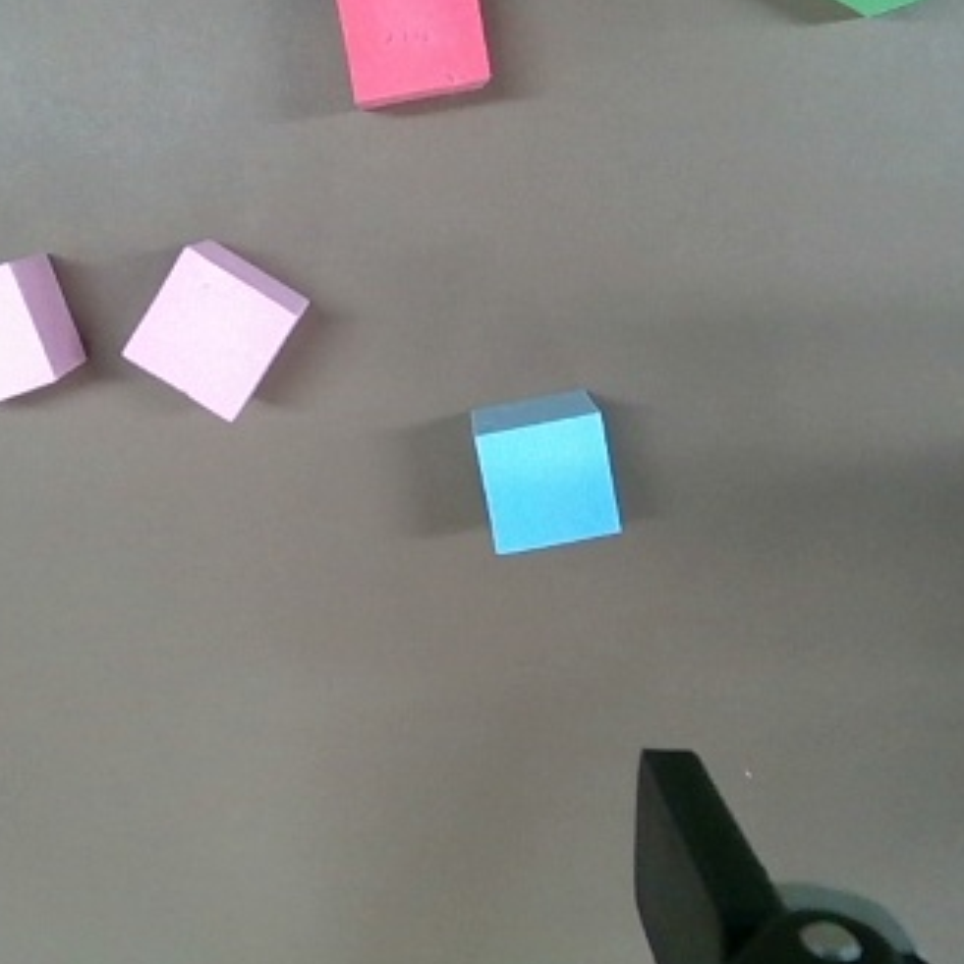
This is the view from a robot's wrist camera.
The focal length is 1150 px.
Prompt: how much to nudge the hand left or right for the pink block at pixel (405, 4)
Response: 24 mm to the right

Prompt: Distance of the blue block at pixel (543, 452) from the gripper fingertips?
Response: 384 mm

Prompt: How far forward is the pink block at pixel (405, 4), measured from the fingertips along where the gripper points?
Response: 358 mm

